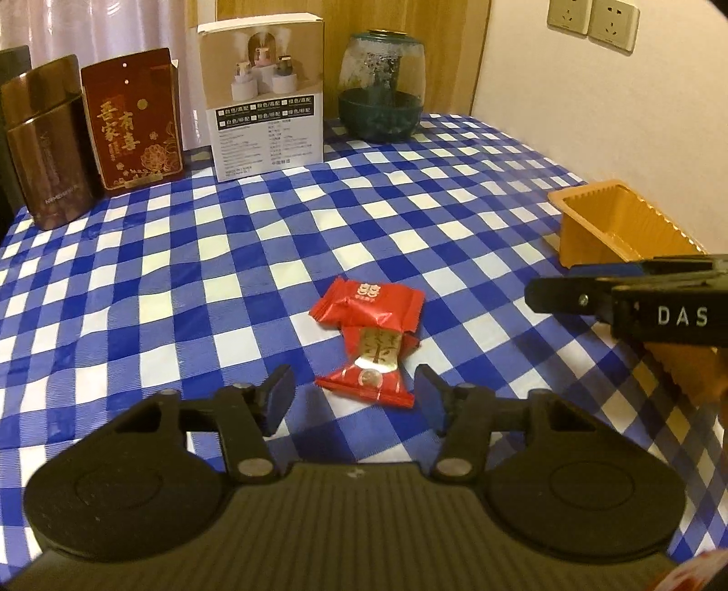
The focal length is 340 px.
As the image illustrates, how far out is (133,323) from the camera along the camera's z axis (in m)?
0.212

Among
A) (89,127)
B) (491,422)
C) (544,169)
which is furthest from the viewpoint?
(544,169)

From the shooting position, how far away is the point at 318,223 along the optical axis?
314 millimetres

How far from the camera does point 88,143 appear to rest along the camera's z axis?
11.22 inches

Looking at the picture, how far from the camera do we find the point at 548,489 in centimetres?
4.7

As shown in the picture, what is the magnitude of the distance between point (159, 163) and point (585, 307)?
42.8cm

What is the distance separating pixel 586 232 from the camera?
239mm

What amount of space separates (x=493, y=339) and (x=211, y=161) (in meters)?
0.394

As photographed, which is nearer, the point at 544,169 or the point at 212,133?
the point at 212,133

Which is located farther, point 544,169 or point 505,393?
point 544,169

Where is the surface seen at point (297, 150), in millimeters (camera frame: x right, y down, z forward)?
(-66, -163, 380)

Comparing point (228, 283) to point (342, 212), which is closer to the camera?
point (228, 283)

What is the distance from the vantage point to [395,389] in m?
0.179

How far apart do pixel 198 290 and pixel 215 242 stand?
0.197 feet

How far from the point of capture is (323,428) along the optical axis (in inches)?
6.99

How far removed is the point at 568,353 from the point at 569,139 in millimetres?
449

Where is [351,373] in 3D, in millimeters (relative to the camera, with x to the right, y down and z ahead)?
(-1, 49, 187)

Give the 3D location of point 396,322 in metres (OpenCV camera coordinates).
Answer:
(0.026, 0.022, 0.206)

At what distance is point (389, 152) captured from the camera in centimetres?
43.8

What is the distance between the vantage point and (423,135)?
506mm

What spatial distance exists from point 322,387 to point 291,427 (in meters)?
0.030

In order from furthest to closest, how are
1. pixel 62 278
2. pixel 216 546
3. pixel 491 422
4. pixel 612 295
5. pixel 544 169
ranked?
pixel 544 169 > pixel 62 278 > pixel 612 295 > pixel 491 422 > pixel 216 546

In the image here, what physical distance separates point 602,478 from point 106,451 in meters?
0.104
